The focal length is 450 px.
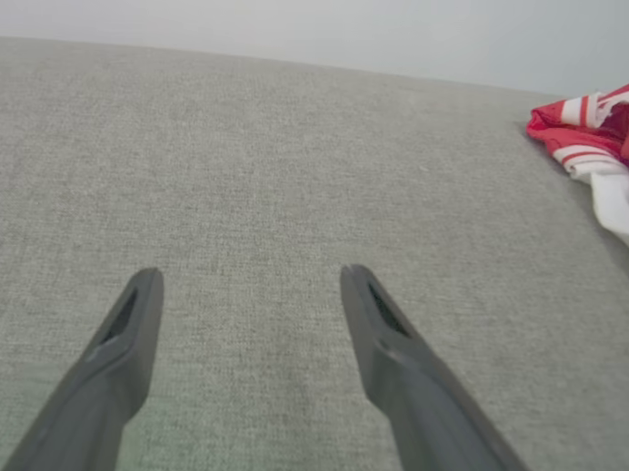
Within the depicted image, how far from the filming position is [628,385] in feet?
0.590

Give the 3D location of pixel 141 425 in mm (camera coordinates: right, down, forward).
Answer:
(-53, 58, 134)

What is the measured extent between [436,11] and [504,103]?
16.4 cm

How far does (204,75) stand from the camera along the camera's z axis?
12.29 inches

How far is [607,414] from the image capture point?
0.557 feet

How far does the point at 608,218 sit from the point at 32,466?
0.264 metres

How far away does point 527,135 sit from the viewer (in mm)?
311

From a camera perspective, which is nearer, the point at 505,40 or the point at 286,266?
the point at 286,266

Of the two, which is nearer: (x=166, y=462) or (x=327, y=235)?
(x=166, y=462)

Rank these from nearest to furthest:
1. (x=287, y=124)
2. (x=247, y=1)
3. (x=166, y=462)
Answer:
(x=166, y=462)
(x=287, y=124)
(x=247, y=1)

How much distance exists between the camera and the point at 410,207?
228mm

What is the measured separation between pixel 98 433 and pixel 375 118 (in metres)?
0.263

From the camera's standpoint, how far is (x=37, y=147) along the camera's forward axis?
215 mm

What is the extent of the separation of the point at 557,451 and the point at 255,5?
429 millimetres

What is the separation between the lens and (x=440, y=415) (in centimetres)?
7.1

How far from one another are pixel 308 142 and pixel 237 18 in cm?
25.6

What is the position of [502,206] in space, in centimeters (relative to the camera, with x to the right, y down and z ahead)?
(9.5, -1.5, 24.3)

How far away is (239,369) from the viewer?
151 millimetres

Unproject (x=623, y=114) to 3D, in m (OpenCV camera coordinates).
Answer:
(0.195, -0.077, 0.303)

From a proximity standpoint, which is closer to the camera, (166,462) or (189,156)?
(166,462)

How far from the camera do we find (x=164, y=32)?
0.438 m

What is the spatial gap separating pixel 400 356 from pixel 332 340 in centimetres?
8.8

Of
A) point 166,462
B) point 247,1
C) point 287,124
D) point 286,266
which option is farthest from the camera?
point 247,1
